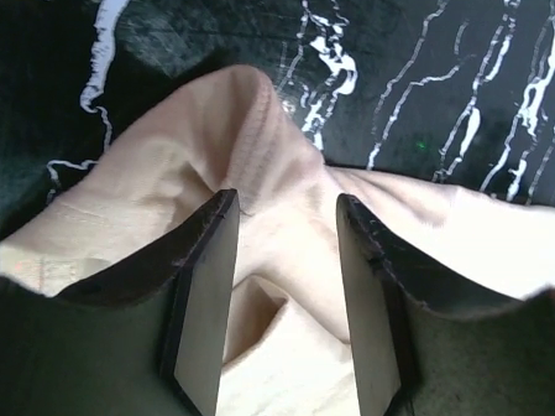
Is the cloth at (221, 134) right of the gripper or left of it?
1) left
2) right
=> 1
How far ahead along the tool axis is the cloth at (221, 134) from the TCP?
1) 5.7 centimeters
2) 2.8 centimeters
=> 2
